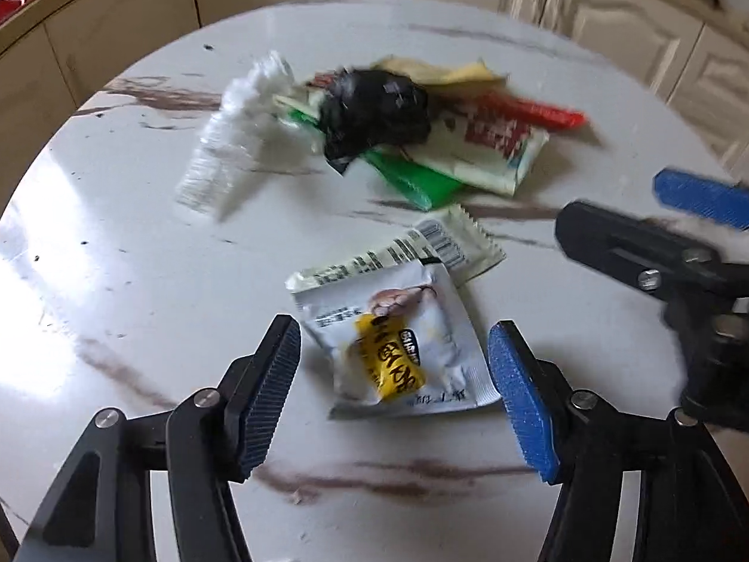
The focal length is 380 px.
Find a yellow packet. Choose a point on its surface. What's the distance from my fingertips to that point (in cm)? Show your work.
Where the fingertips would meet: pixel (389, 334), depth ≈ 13.1 cm
Yellow packet: pixel (386, 332), depth ≈ 12.2 cm
Forward = object depth − fingertip depth = 12.2 − 13.1 = -0.9 cm
Right of the fingertips ≈ -0.1 cm
Down from the fingertips ≈ -0.3 cm
Total distance = √(forward² + right² + down²) = √((-0.9)² + (-0.1)² + (-0.3)²) = 1.0 cm
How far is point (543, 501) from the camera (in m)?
0.096
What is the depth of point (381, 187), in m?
0.173
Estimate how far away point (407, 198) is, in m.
0.169
